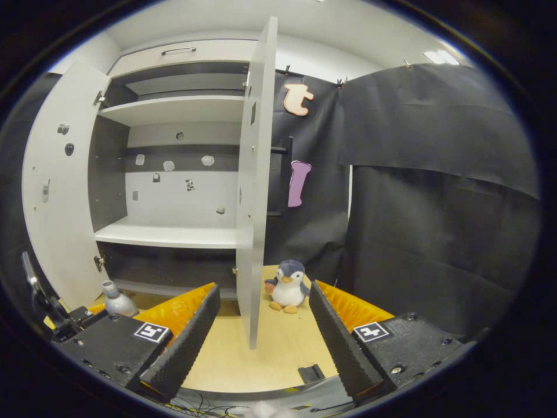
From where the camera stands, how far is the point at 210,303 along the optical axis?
0.115m

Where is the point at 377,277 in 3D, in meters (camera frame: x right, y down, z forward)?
(0.545, 0.409, 0.837)

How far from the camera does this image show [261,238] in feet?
0.732

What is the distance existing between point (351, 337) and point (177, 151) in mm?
724

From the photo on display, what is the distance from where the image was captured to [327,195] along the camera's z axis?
1.067m

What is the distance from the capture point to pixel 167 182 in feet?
1.941

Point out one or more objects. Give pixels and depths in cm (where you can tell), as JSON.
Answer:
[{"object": "cabinet shelves", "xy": [168, 235], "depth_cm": 45.5}, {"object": "bottle", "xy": [117, 302]}, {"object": "penguin plush", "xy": [289, 285], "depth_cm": 61.5}]

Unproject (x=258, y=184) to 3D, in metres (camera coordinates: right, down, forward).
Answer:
(-0.022, -0.031, 0.207)

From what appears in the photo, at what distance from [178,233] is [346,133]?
39.99 inches

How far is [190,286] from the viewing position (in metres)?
0.535

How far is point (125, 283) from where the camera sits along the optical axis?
43.1cm

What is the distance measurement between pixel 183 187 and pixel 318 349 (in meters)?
0.797

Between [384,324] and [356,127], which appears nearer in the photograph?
[384,324]

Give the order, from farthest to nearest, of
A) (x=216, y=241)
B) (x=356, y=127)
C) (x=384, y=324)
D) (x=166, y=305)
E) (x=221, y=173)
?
(x=356, y=127) > (x=221, y=173) > (x=216, y=241) > (x=166, y=305) > (x=384, y=324)

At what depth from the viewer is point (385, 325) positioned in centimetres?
6.5

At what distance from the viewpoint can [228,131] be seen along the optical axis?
2.014 ft

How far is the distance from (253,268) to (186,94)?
0.752m

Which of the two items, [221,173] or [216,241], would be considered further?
[221,173]
